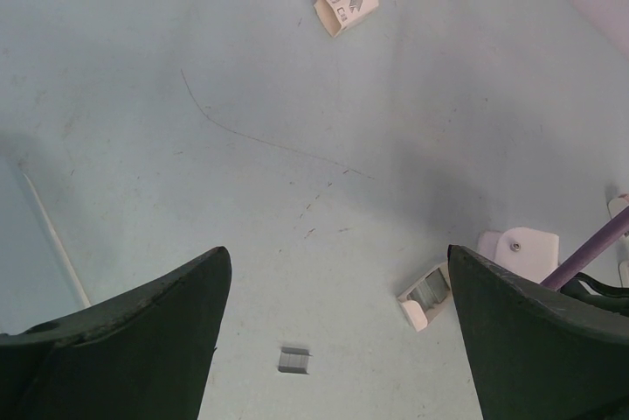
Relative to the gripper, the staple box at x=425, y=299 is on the right.
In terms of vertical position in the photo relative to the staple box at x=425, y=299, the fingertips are further up.
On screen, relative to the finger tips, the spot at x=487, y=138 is higher.
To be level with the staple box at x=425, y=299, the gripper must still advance 69 millimeters.
